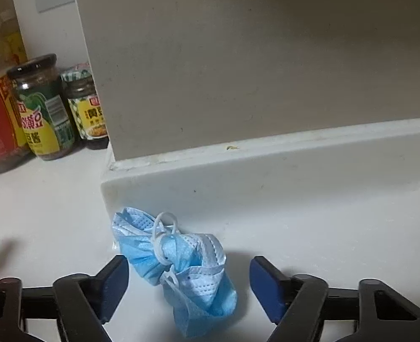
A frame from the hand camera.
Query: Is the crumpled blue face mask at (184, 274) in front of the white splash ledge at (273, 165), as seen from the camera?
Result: Yes
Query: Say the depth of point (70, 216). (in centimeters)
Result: Roughly 25 cm from the viewpoint.
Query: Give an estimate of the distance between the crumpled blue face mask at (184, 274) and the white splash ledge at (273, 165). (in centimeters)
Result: It's about 9 cm.
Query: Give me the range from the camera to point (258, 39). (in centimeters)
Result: It's about 18 cm away.
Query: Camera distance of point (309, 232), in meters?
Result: Looks like 0.21 m.
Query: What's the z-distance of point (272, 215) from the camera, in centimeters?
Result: Somewhere near 22 cm.
